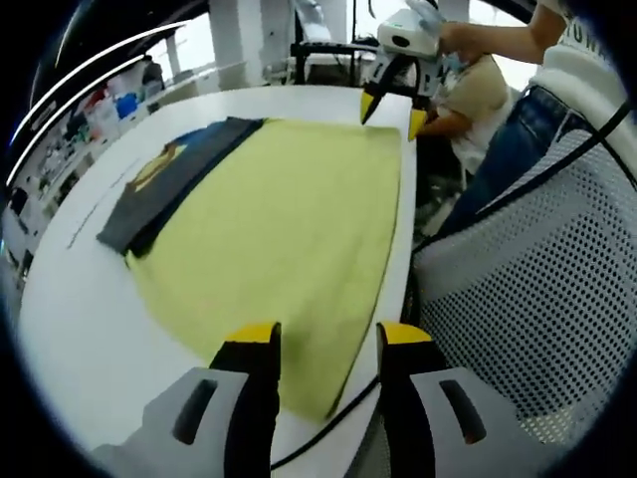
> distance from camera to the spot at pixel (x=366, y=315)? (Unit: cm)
13.7
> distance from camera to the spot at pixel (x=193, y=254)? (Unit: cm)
16.8
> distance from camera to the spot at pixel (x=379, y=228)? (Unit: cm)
18.3
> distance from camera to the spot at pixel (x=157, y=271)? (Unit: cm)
15.4
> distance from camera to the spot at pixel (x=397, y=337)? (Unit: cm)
8.7
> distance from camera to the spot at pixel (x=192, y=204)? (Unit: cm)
21.0
